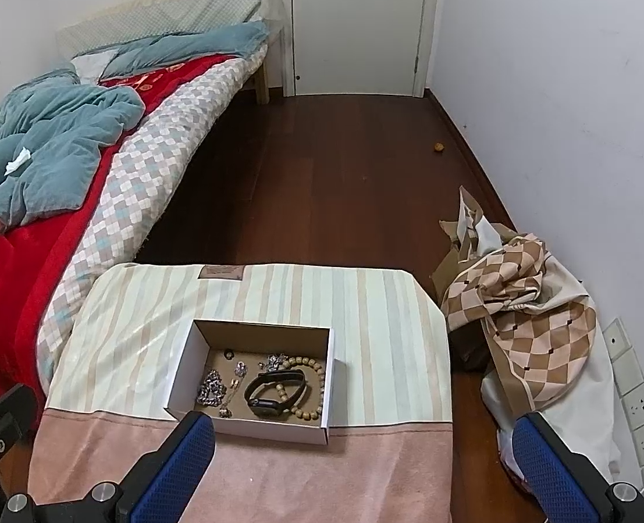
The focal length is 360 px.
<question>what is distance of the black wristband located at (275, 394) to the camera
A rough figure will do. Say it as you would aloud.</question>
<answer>Forty-two centimetres</answer>
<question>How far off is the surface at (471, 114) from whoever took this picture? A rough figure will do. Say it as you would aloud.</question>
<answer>One hundred fifty-four centimetres</answer>
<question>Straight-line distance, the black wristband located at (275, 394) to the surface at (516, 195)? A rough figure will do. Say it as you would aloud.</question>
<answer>One hundred fifteen centimetres</answer>
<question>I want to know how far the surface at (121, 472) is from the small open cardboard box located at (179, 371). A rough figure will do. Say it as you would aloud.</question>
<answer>Seventeen centimetres</answer>
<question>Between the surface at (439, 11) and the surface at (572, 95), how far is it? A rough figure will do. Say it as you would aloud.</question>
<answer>One hundred forty-eight centimetres</answer>
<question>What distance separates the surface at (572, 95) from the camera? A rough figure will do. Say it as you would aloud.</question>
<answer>Seventy-four centimetres</answer>
